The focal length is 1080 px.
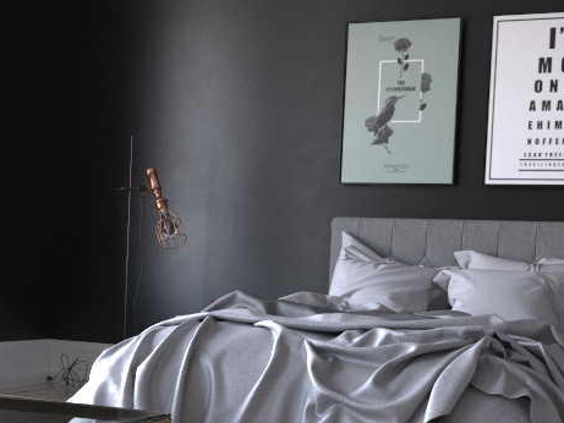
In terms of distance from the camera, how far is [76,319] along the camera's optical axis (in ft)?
26.7

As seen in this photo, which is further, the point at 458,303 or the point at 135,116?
the point at 135,116

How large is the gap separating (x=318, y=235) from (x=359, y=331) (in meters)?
2.77

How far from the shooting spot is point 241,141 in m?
7.66

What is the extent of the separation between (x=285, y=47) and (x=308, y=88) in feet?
1.13

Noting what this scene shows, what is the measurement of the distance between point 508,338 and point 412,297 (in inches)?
83.4

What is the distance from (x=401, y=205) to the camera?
715 centimetres

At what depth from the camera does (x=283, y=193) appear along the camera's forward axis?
750cm

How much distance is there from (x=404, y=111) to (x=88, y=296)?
2.75 metres

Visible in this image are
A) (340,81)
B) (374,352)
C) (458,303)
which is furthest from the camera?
(340,81)

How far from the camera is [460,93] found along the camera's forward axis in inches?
277

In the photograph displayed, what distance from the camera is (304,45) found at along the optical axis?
751 cm

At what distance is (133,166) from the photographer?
8007 millimetres

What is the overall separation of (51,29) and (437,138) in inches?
122

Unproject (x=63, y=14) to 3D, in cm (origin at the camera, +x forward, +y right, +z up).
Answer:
(835, -165, 148)

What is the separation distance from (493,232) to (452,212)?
38cm

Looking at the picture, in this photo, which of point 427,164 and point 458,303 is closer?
point 458,303

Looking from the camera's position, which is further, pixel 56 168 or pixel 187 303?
pixel 56 168

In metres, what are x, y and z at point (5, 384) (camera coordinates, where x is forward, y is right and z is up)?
(7.68, -1.98, -1.23)

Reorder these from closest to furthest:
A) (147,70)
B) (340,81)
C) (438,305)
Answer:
(438,305)
(340,81)
(147,70)

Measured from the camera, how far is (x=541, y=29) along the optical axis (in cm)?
681

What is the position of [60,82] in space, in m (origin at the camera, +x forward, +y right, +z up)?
(8.31, -1.67, 0.96)

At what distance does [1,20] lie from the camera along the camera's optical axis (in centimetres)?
772
